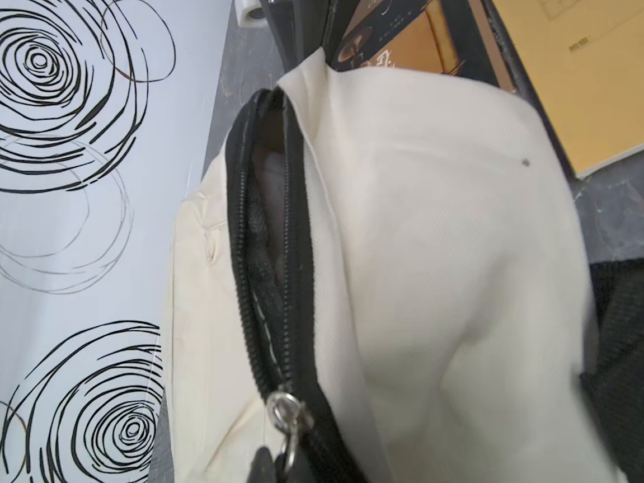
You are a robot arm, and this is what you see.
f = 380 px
The image puts the spot at pixel (x=221, y=125) at a depth of 56.8 centimeters.
From the spot at pixel (x=215, y=22) to the spot at pixel (x=12, y=402) it is 63.1 centimeters.
Measured from the camera, the farther of the spot at pixel (x=215, y=22) and the spot at pixel (x=322, y=324) is the spot at pixel (x=215, y=22).
